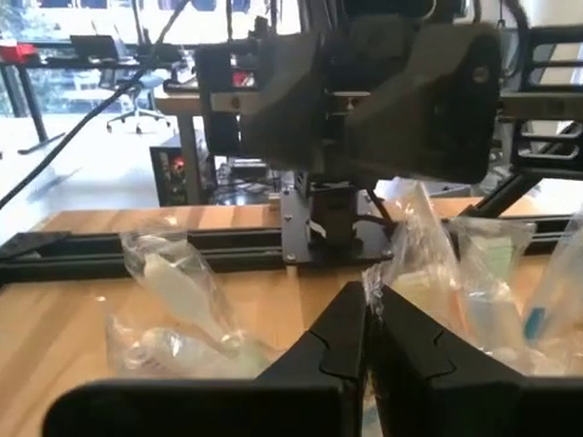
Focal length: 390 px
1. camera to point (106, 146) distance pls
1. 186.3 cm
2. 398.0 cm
2
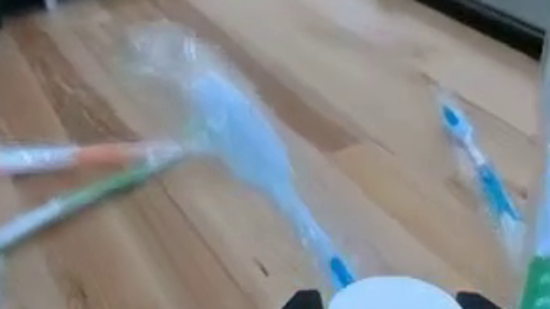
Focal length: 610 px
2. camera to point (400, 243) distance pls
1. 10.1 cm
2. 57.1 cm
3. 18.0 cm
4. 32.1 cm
4
